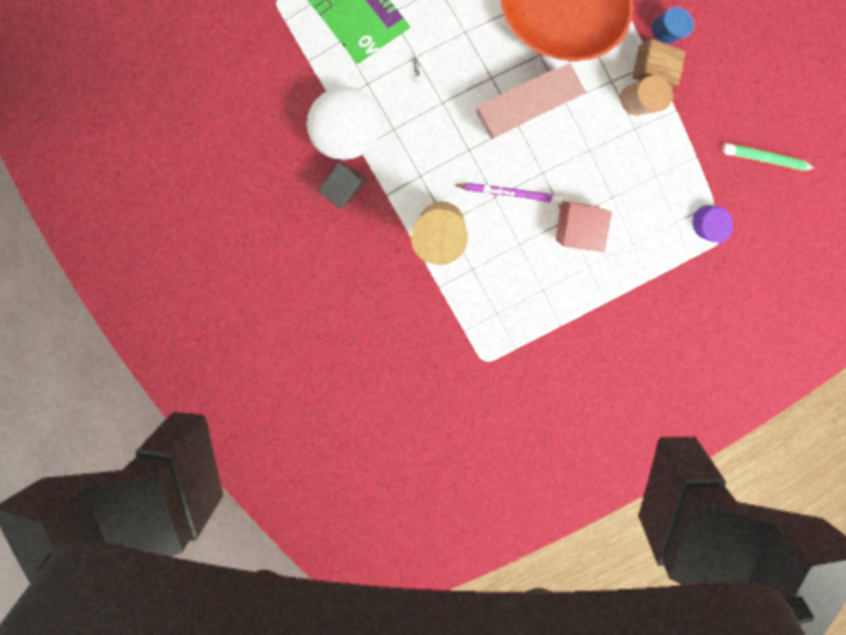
> Robot, how far forward along the gripper's pointing direction is the block seen at (583, 228) from your fingertips? (Unit: centimetres)
30.4
> If I'm looking through this camera, how far away is the cylinder seen at (647, 97)? (Unit: centimetres)
34.3
> What lateral offset do the fingertips have to make up to be aligned with the cylinder seen at (647, 97)? (Unit: centimetres)
right: 14.3
> Robot, how far up or down in your own frame do you need to shift to line up with the cylinder seen at (441, 234)? (Unit: centimetres)
up: 1.0
> In the picture from the camera on the wrist, what's the up/down difference between the ball seen at (344, 123) and the gripper's direction line? (Unit: centimetres)
up: 8.9
> Tell me how to nudge the arm so it's aiming right at the block seen at (583, 228). (Unit: centimetres)
right: 9.8 / up: 0.8
